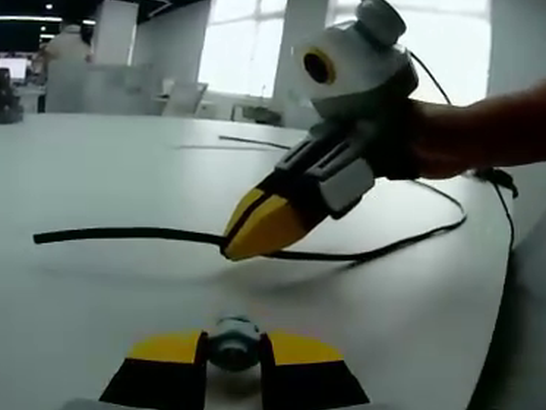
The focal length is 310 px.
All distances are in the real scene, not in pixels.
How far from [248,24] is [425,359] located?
4.567 metres

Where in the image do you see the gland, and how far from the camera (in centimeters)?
[233,338], 11.1 centimeters

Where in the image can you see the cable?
[126, 233]

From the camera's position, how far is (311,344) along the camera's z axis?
0.322 ft

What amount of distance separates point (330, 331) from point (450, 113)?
176 mm

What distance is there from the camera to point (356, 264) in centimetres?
25.5

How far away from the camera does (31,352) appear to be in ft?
0.309

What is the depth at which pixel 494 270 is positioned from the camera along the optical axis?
0.943ft

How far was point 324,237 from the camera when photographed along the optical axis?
0.968 feet

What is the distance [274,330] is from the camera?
0.521 ft

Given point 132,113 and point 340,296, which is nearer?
point 340,296

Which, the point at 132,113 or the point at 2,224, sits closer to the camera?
the point at 2,224

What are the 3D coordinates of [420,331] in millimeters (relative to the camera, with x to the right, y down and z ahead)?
(99, 83, 175)

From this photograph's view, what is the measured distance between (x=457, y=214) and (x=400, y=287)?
0.369 m

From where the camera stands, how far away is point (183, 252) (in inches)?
8.50

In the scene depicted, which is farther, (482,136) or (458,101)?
(458,101)

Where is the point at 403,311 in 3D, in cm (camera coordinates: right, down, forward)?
(9.3, 7.4, 19.7)

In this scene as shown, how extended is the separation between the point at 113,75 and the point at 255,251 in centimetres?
114.8

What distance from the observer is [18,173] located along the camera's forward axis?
278 mm
